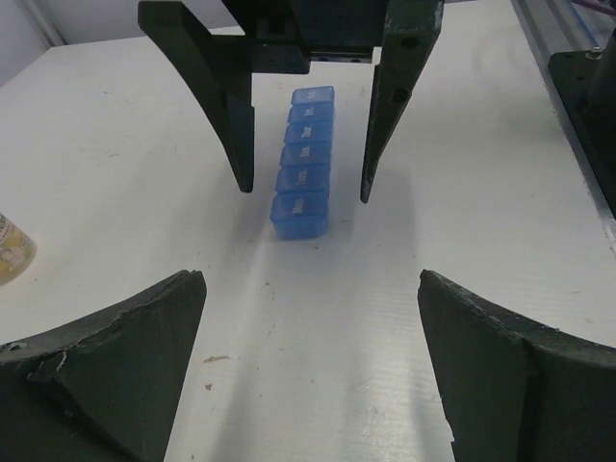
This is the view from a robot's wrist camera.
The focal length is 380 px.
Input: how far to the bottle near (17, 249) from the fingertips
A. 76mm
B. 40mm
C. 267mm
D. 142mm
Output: C.
